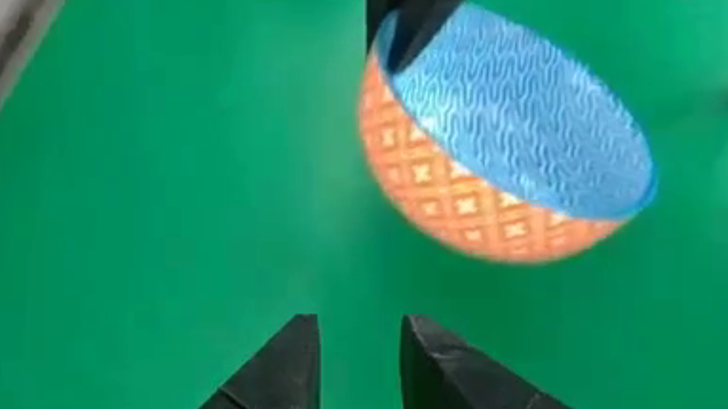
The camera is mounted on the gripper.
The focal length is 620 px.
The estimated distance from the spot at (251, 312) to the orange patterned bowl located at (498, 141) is 146 mm.
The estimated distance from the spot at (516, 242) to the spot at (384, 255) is 120 mm.
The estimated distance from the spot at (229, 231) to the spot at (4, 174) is 138 mm.
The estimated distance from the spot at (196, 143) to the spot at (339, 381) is 167 mm.
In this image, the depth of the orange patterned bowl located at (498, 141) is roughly 286 mm.
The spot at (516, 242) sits 227 mm from the camera.
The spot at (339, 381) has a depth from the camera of 298 mm.
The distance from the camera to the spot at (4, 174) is 346 mm.
